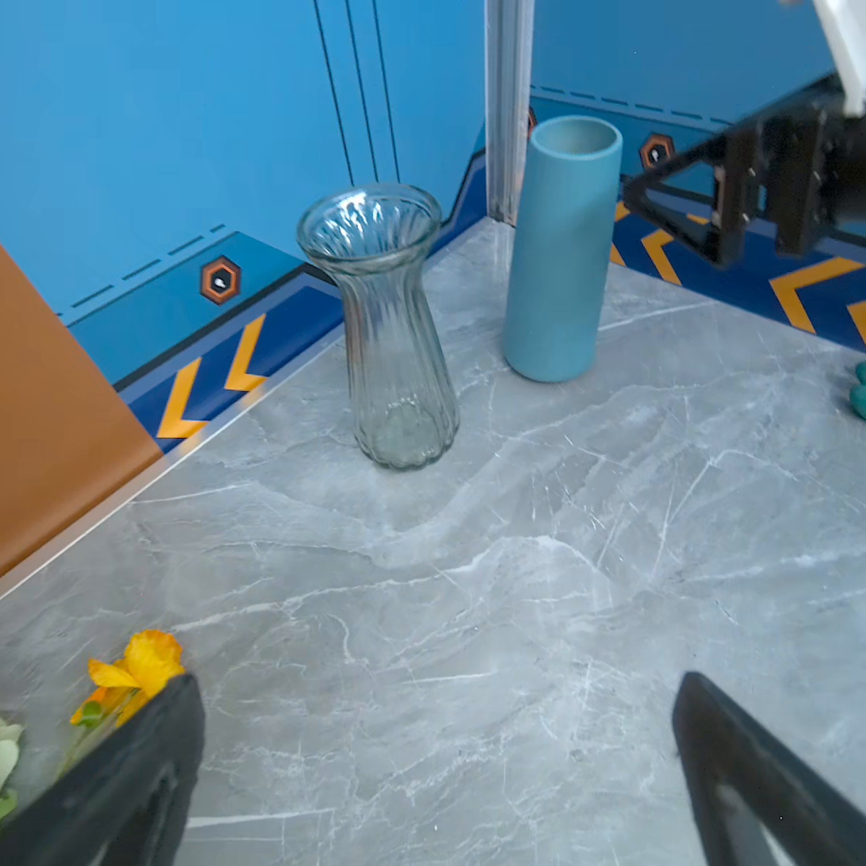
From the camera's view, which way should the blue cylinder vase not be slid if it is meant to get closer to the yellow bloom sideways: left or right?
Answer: Right.
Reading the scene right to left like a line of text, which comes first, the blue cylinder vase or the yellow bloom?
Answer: The blue cylinder vase.
